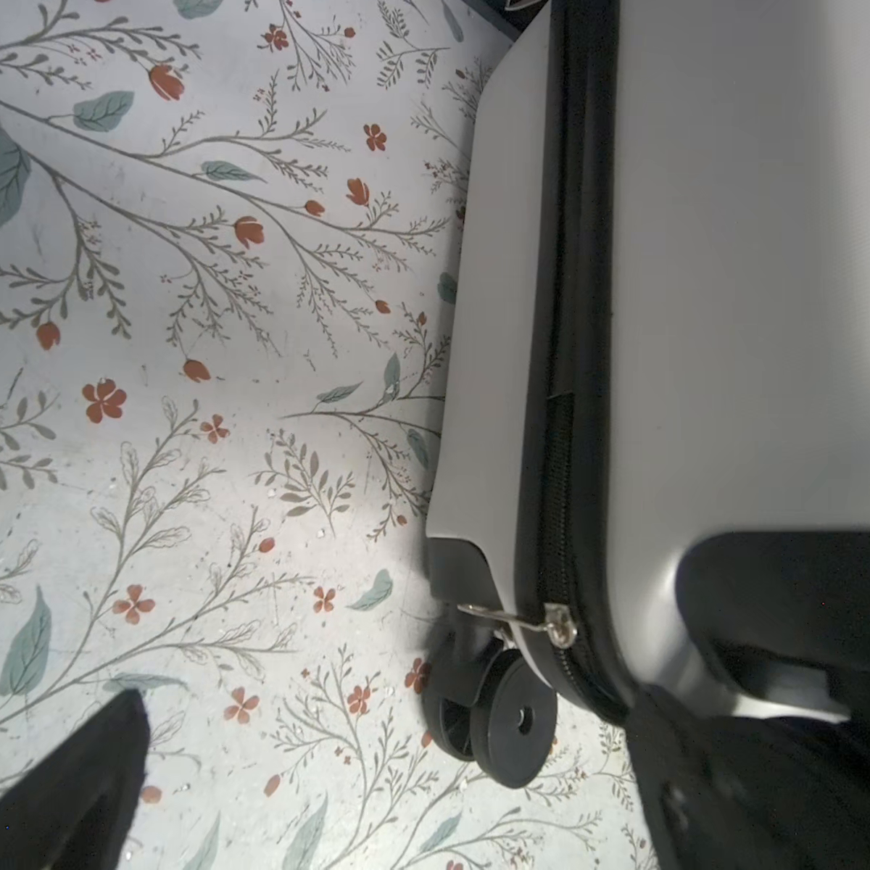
Compared with the wheel at <515, 711>, the jaws are further to the left in the image.
direction to move the luggage at <757, 518> to reach the wheel at <515, 711>, left or right: left
The way the luggage at <757, 518> must go, vertically in the frame, to land at the wheel at <515, 711> is down.
Judged by distance to the camera, the luggage at <757, 518> versus the wheel at <515, 711> is closer.
